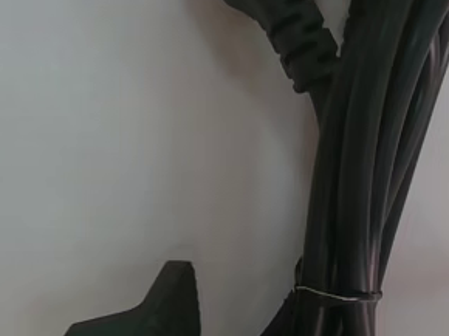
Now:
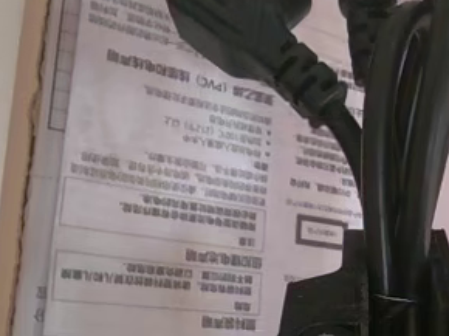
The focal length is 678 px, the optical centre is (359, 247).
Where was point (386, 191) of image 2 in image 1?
moved
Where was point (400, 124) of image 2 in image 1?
moved
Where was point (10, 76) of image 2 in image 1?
out of view
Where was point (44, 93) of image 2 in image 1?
out of view
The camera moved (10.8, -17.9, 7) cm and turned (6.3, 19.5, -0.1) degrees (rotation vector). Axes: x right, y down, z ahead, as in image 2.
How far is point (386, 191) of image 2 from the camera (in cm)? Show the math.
Same point in image 1: it moved, so can't triangulate
Depth by eye ≈ 13.3 cm
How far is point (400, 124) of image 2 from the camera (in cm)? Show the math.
Same point in image 1: it moved, so can't triangulate
Depth by eye ≈ 13.5 cm
